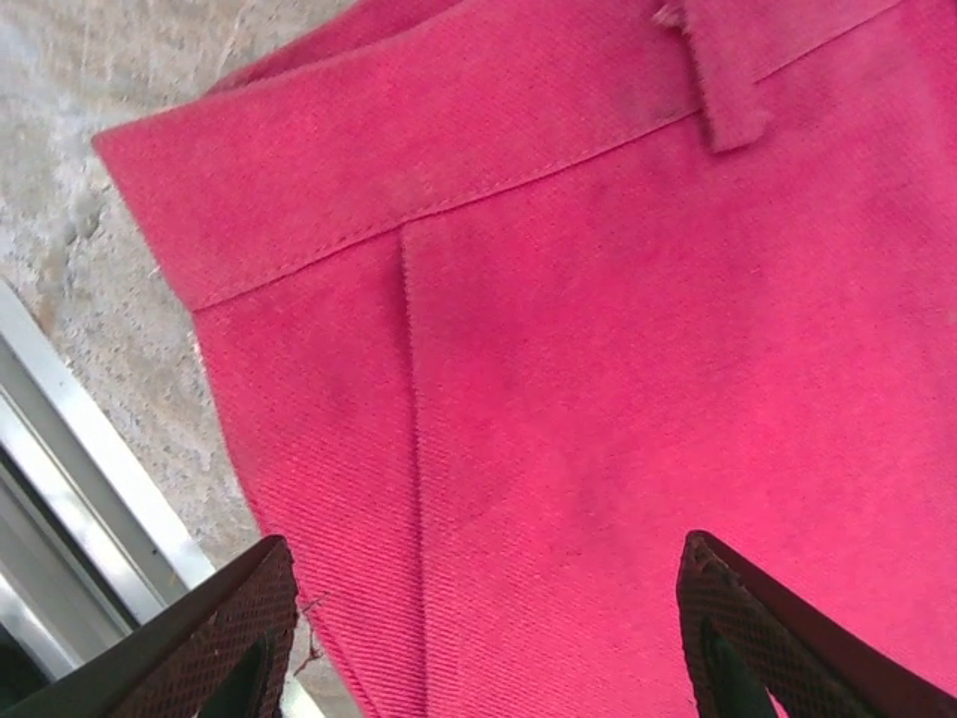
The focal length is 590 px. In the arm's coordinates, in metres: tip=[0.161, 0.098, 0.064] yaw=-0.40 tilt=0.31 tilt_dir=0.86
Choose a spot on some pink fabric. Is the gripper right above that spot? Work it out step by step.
Pink fabric: pixel (527, 337)
Spot straight below the gripper: (465, 462)
Error right in the picture ≈ 0.015 m
Error up in the picture ≈ 0.030 m
Picture right, in the arm's axes = (cos(yaw), sin(yaw)) = (cos(-0.40), sin(-0.40)) = (0.921, -0.389)
Picture up, in the arm's axes = (-sin(yaw), cos(yaw)) = (0.389, 0.921)
Move = error right × picture right + error up × picture up = 0.015 × (0.921, -0.389) + 0.030 × (0.389, 0.921) = (0.025, 0.022) m
New position = tip + move = (0.161, 0.098) + (0.025, 0.022) = (0.186, 0.120) m
Distance to move = √(0.025² + 0.022²) = 0.033 m
Lined up (within 0.02 m)? 0.033 ≥ 0.02, so no
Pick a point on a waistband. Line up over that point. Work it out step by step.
Waistband: pixel (317, 150)
Spot straight below the gripper: (465, 462)
Error right in the picture ≈ -0.033 m
Error up in the picture ≈ 0.075 m
Picture right, in the arm's axes = (cos(yaw), sin(yaw)) = (cos(-0.40), sin(-0.40)) = (0.921, -0.389)
Picture up, in the arm's axes = (-sin(yaw), cos(yaw)) = (0.389, 0.921)
Move = error right × picture right + error up × picture up = -0.033 × (0.921, -0.389) + 0.075 × (0.389, 0.921) = (-0.001, 0.082) m
New position = tip + move = (0.161, 0.098) + (-0.001, 0.082) = (0.160, 0.180) m
Distance to move = √((-0.001)² + 0.082²) = 0.082 m
Lined up already (within 0.02 m)? 0.082 ≥ 0.02, so no
